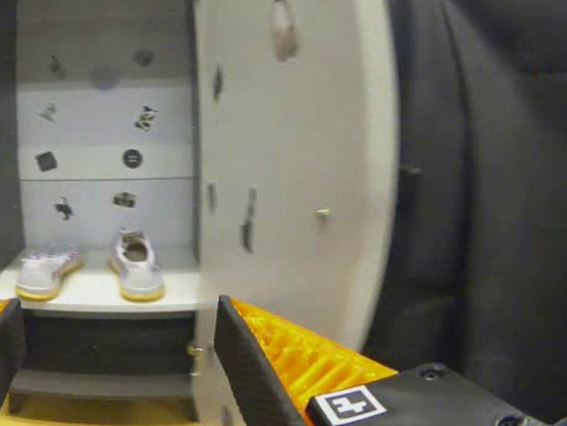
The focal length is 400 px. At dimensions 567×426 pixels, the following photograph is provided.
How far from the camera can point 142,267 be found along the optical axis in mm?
587

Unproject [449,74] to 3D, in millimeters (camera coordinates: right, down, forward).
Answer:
(458, -362, 927)

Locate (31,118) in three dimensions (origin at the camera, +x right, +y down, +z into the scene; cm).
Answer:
(-48.1, -20.4, 64.7)

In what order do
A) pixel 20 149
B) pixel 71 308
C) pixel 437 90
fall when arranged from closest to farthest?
1. pixel 71 308
2. pixel 20 149
3. pixel 437 90

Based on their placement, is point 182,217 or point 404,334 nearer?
point 182,217

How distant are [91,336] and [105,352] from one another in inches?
2.65

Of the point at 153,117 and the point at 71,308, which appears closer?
the point at 71,308

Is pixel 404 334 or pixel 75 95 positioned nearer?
pixel 75 95

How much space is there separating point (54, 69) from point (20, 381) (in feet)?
2.217

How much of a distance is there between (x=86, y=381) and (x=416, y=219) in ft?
2.737

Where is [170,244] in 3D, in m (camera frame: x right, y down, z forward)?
(-0.229, 0.077, 0.811)

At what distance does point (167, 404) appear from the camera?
67.4 centimetres

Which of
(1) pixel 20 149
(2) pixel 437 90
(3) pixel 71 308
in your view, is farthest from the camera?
(2) pixel 437 90

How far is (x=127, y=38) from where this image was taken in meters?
0.672

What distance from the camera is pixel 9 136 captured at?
23.48 inches

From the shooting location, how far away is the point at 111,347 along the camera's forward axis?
670 mm

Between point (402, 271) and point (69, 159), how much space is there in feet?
2.837

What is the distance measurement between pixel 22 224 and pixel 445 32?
1142 millimetres

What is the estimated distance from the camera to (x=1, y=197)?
0.574 m

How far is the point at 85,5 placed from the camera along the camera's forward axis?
624 millimetres

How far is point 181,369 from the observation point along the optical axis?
0.641 meters

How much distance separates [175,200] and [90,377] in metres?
0.426

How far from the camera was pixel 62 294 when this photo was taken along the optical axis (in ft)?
1.724
